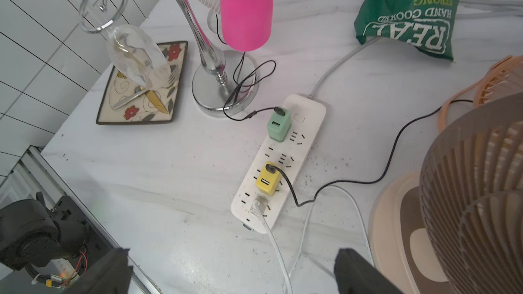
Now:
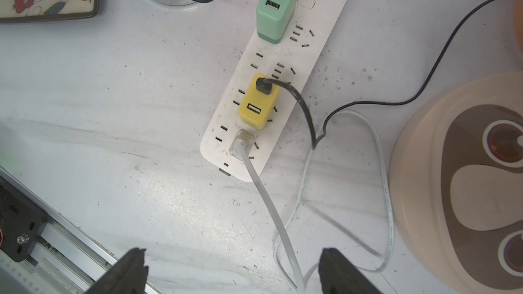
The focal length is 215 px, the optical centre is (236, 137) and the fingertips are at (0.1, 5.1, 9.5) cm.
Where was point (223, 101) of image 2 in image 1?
[247, 176]
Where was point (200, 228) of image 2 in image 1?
[228, 271]
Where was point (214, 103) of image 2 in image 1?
[241, 177]
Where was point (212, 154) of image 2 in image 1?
[239, 212]
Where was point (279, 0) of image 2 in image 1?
[279, 121]
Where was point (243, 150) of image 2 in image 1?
[259, 210]
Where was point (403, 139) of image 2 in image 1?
[374, 209]
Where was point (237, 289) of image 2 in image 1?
out of view
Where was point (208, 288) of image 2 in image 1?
out of view
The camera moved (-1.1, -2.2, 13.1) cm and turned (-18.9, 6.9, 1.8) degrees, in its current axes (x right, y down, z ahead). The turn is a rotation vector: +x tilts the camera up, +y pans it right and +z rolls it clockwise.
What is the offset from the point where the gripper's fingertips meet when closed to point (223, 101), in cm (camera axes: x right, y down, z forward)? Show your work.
In image 1: (247, 176)
Lens distortion: small
Corrected for the turn = (247, 176) rotated by (18.9, -6.9, -1.8) degrees = (221, 104)
Shift in y = 104 - 101 = 3 px, too small to triangulate
Depth ≈ 24.6 cm
Right of the camera ≈ -1.5 cm
Down from the camera ≈ -3.9 cm
From the fingertips = (right, down, depth) - fingertips = (-1.5, -3.9, 24.6) - (0.1, 5.1, 9.5) = (-1.6, -9.0, 15.1) cm
Would closing now pinch that exact spot? no
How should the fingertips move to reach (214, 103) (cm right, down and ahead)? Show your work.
In image 1: (241, 177)
Lens distortion: small
Corrected for the turn = (241, 177) rotated by (18.9, -6.9, -1.8) degrees = (215, 106)
Shift in y = 106 - 103 = 3 px, too small to triangulate
Depth ≈ 27.0 cm
Right of the camera ≈ -2.9 cm
Down from the camera ≈ -4.0 cm
From the fingertips = (right, down, depth) - fingertips = (-2.9, -4.0, 27.0) - (0.1, 5.1, 9.5) = (-3.0, -9.1, 17.5) cm
Would closing now pinch that exact spot? no
